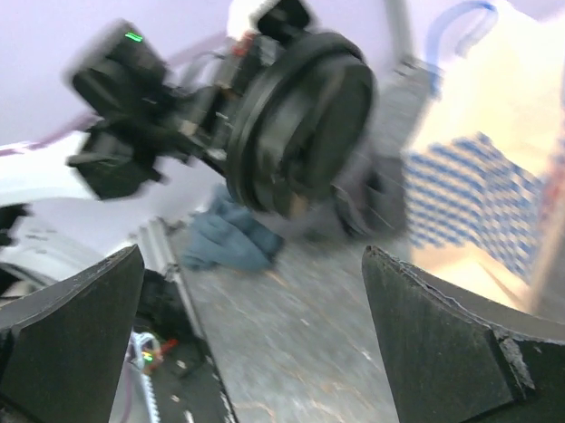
Input: Is point column 127, row 47 nearer than 10 centimetres to the camera or not? (yes/no)
Output: no
Input: Is point column 295, row 167 nearer than 7 centimetres to the camera or not? (yes/no)
Output: no
Input: Is point column 205, row 110 nearer than 10 centimetres to the camera or not? (yes/no)
Output: no
Input: Is point column 316, row 71 nearer than 8 centimetres to the camera or not? (yes/no)
Output: no
